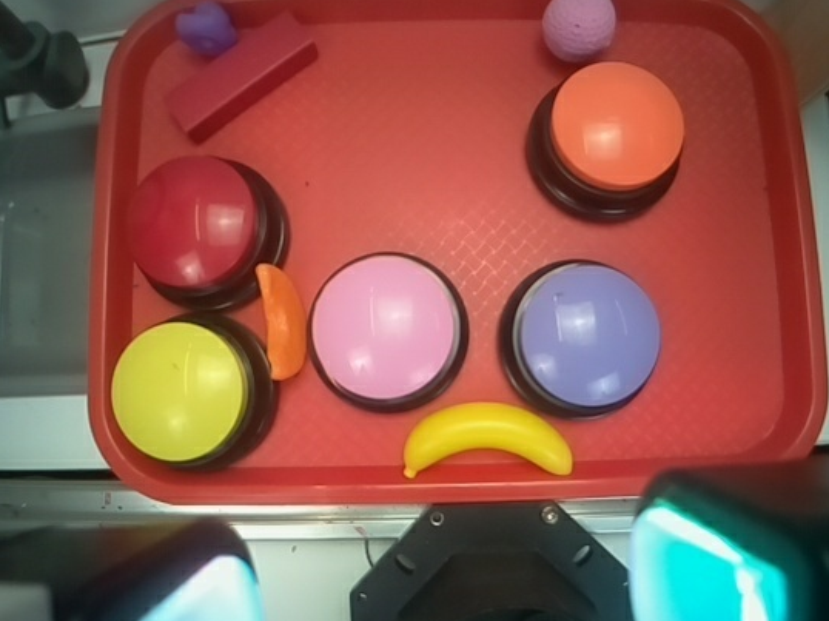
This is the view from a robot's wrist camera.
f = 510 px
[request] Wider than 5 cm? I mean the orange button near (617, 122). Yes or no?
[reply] Yes
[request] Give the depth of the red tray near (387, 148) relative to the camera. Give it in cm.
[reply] 29.7
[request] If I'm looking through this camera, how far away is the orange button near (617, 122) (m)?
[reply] 0.261
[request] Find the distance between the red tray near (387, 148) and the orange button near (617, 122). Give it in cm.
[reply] 13.0
